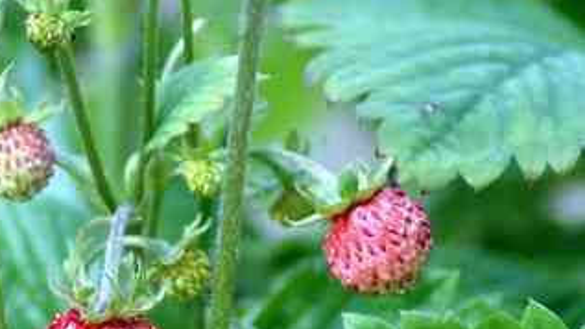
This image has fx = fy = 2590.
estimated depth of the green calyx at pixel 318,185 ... 27.5 cm
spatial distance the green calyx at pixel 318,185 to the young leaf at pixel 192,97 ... 1.6 cm
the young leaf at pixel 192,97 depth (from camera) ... 27.6 cm
